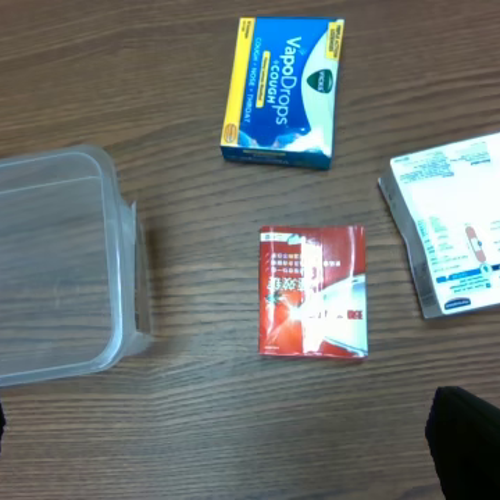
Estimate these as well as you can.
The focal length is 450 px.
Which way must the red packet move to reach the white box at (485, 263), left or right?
right
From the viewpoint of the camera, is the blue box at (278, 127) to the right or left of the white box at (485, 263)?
left
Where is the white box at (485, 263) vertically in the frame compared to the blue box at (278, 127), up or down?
down
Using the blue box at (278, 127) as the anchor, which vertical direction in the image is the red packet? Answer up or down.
down
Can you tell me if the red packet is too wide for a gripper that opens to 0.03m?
yes
